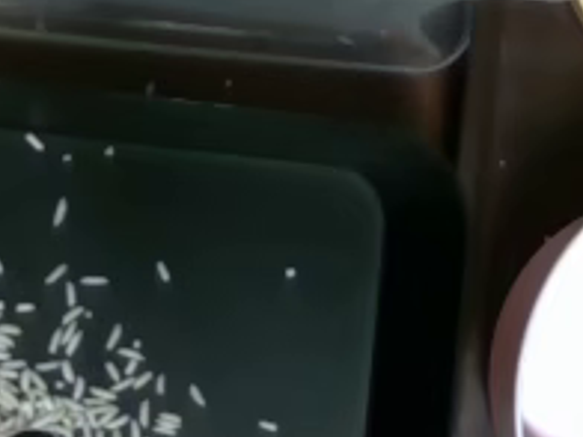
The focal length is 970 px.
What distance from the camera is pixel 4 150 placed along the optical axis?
256 mm

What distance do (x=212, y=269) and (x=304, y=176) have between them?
0.118 feet

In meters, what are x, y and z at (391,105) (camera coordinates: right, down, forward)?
(0.029, -0.033, 0.274)

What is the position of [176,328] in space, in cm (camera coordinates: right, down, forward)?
(-3.0, 2.9, 26.6)

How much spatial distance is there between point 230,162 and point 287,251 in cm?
2.9

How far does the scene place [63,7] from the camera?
0.252 metres

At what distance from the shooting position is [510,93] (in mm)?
283

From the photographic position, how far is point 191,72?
26.2 cm

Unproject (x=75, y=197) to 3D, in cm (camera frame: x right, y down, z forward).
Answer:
(-5.7, -0.6, 26.0)

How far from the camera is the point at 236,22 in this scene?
0.260 metres

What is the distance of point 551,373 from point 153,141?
5.22 inches

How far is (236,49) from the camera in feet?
0.865

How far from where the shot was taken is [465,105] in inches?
11.02

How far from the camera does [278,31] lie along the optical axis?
10.37 inches

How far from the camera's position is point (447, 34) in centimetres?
27.5
